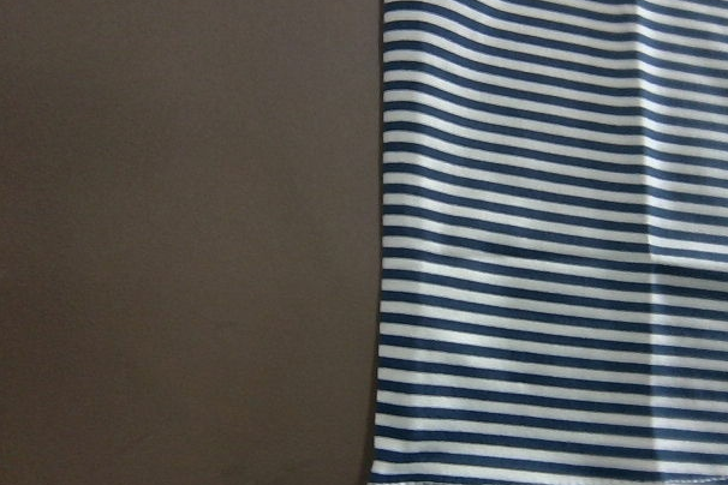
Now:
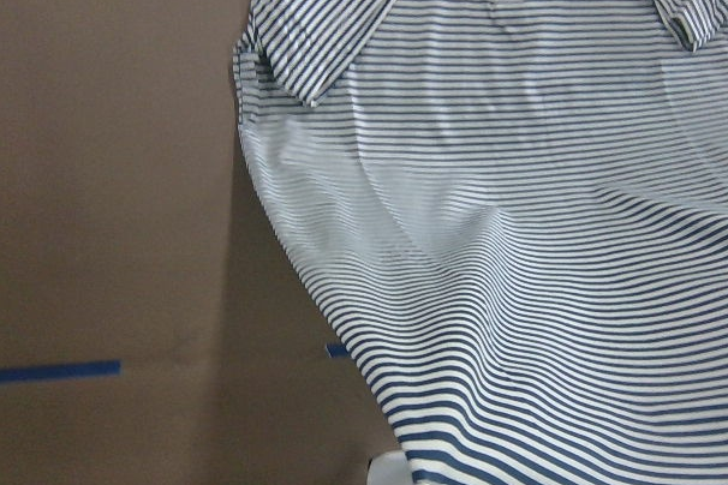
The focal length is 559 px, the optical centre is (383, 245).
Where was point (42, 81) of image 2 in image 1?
out of view
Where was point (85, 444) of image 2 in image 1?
out of view
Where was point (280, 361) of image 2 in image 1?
out of view
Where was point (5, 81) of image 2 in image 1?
out of view
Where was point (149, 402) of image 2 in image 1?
out of view
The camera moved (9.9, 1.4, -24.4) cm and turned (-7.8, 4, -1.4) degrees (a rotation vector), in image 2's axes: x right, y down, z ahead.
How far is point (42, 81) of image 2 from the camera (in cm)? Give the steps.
In image 1: out of view, so can't triangulate
Depth ≈ 38.4 cm
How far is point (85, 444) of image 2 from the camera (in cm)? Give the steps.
In image 1: out of view, so can't triangulate
Depth ≈ 38.9 cm
